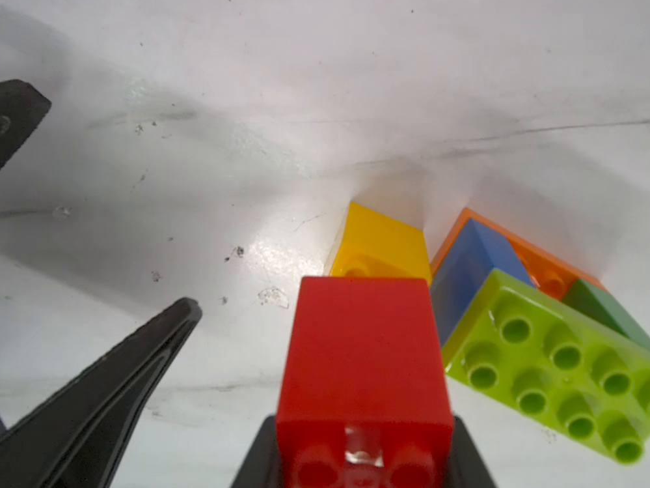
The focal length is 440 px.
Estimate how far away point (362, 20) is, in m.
0.153
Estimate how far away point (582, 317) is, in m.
0.124
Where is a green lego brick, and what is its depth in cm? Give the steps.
Location: (528, 351)
Opposite edges: (539, 422), (592, 319)
Size in pixels = sqrt((592 - 539)**2 + (422 - 319)**2) = 116 px
Actual size ~ 3.1 cm
Depth = focal length * actual size / size in pixels = 440 * 3.1 / 116 = 11.8 cm
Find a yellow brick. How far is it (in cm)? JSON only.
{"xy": [381, 245], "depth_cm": 15.0}
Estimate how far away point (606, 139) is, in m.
0.161
